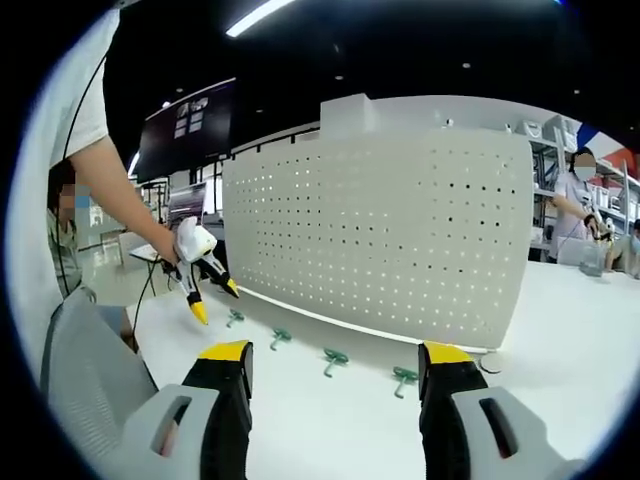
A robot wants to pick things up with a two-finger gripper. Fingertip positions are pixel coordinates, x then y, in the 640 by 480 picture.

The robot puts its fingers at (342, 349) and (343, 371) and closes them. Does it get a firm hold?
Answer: Yes

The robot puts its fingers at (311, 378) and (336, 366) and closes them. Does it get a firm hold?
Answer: No

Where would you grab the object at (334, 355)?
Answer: [[313, 371], [351, 351]]

